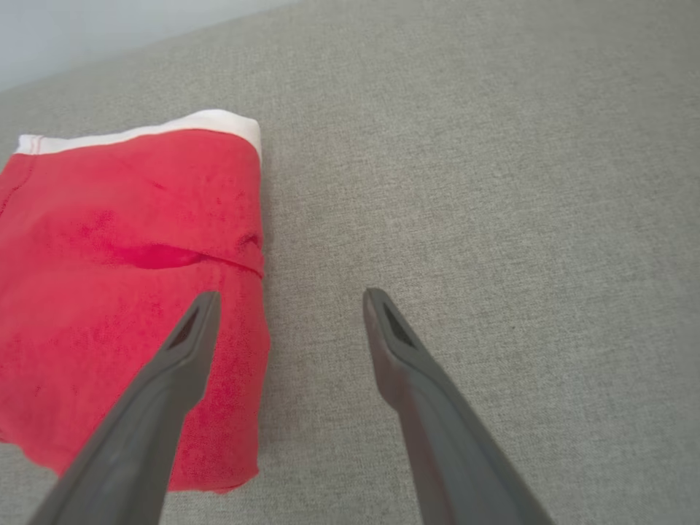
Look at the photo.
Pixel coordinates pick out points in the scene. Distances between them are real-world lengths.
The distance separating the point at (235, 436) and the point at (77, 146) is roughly 0.176 m.
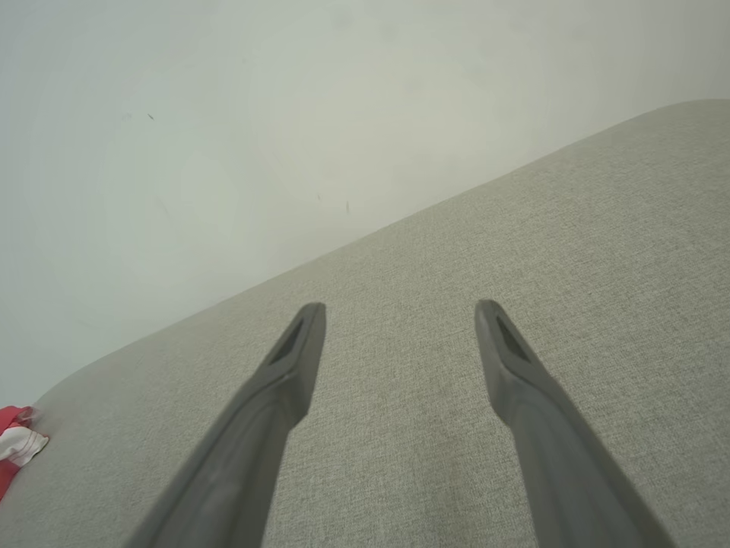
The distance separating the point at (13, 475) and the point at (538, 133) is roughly 0.760 m.
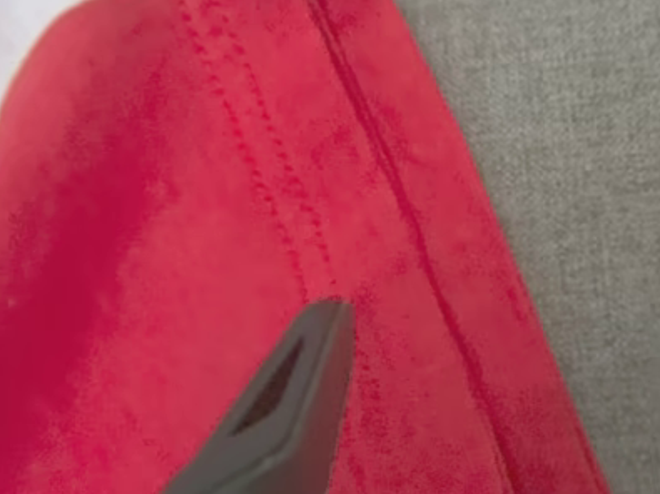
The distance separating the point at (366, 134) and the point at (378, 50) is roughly 0.016 m.
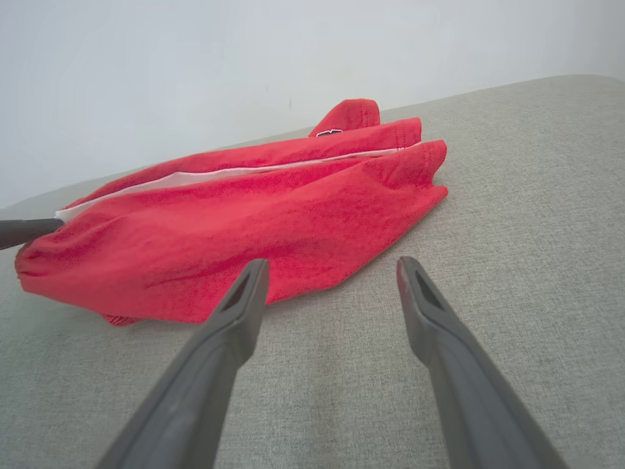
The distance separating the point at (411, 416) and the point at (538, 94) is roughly 0.400 m.
